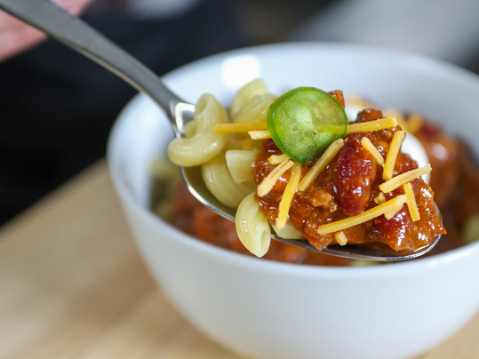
Prompt: What is the distance between the green pepper slice at 306,123 and the shredded cheddar cheese at 365,216, measured point to point? Tell me briefly.
Response: 2.9 cm or so.

Prompt: How long is the shredded cheddar cheese at 365,216 physically? Tell me briefly.
Response: Around 2.4 cm long.

Prompt: How wide is the green pepper slice at 306,123, so I know how far to open the claw? Tell me briefly.
Response: Somewhere near 1.9 cm.

